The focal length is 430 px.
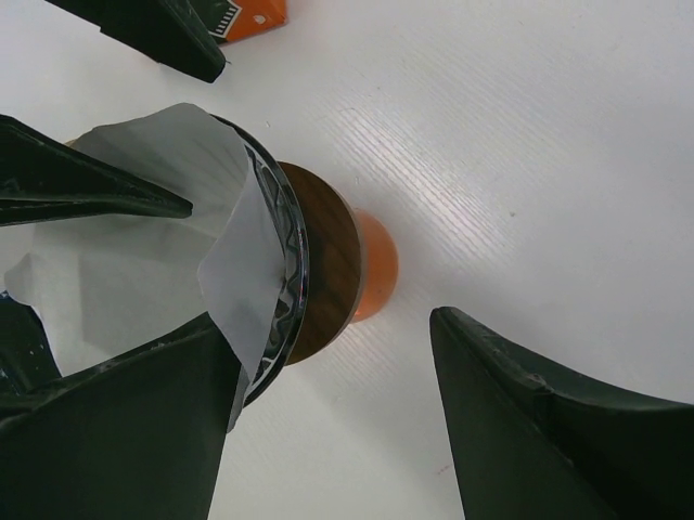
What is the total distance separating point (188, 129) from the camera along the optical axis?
0.466 feet

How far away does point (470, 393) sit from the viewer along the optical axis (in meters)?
0.104

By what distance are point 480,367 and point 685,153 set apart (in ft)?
0.918

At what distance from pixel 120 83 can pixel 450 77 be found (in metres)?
0.312

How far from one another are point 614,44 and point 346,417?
333 mm

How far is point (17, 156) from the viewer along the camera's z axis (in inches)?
4.04

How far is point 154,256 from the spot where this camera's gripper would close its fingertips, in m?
0.078

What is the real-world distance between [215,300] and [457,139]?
0.877ft

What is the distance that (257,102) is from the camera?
36.7 centimetres

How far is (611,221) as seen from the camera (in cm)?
28.7

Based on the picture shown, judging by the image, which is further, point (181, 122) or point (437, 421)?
point (437, 421)

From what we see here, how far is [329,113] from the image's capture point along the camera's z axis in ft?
1.142

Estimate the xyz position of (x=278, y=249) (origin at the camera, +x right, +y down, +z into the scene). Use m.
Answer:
(-0.019, -0.002, 0.124)

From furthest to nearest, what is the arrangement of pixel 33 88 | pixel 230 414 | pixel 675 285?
pixel 33 88
pixel 675 285
pixel 230 414

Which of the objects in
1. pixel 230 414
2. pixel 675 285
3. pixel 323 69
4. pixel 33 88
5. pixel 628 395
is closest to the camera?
pixel 628 395

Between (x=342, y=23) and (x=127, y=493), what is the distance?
14.24 inches

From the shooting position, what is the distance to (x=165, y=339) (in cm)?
10.3

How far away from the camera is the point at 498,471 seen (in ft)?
0.281

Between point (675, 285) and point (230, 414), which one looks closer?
point (230, 414)

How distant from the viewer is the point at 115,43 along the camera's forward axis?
413 millimetres

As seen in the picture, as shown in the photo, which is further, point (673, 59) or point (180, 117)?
point (673, 59)

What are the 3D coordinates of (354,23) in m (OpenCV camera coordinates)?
(0.008, -0.190, 0.344)

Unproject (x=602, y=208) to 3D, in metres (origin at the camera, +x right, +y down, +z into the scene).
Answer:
(0.177, -0.033, 0.289)

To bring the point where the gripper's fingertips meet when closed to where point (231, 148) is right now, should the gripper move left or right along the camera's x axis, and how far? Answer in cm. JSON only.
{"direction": "left", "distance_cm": 3.6}

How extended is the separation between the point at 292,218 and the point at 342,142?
22.9 centimetres

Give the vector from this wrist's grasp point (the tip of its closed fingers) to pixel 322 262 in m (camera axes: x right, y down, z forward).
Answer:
(-0.007, -0.016, 0.047)

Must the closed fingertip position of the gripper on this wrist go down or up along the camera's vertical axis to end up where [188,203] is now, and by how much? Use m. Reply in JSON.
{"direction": "up", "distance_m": 0.039}
